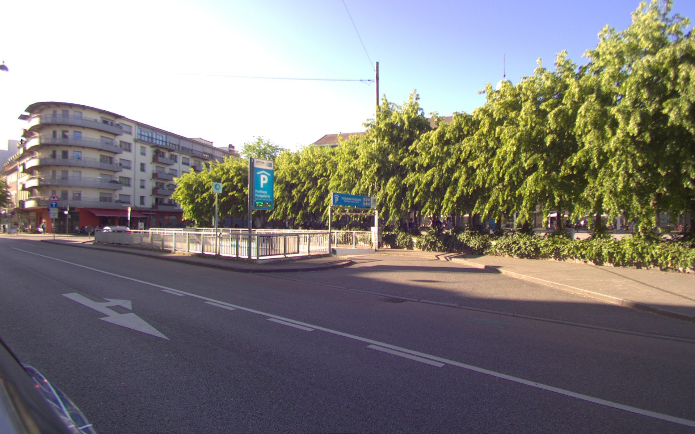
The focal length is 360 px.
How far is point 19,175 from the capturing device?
220 ft

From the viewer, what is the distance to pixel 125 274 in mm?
11351

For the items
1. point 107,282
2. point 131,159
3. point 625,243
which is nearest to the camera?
point 107,282

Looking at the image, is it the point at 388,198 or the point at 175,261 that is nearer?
the point at 175,261

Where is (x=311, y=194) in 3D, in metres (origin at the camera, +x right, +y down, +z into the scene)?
(-2.25, -1.52, 26.81)

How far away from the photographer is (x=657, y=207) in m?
10.5

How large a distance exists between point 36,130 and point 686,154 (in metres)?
70.0

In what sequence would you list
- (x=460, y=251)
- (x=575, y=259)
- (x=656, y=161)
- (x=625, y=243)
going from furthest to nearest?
(x=460, y=251) → (x=575, y=259) → (x=625, y=243) → (x=656, y=161)

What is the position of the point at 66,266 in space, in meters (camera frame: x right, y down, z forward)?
(-10.06, 1.81, 13.19)

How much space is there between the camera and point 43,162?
50.1m

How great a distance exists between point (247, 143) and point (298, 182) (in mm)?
30023

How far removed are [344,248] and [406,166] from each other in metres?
5.78

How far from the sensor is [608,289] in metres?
7.97

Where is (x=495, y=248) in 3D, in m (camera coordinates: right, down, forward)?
(6.55, 1.37, 15.50)

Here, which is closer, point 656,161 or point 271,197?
point 656,161

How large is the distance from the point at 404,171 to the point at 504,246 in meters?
6.25

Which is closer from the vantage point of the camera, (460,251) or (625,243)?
(625,243)

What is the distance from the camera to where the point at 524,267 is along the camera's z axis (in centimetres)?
1158

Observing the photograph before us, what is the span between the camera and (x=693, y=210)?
10731 mm

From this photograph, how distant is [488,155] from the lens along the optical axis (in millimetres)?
15271

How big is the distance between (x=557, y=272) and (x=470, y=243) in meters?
5.82

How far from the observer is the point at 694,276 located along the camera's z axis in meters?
9.64

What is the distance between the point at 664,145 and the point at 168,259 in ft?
59.8
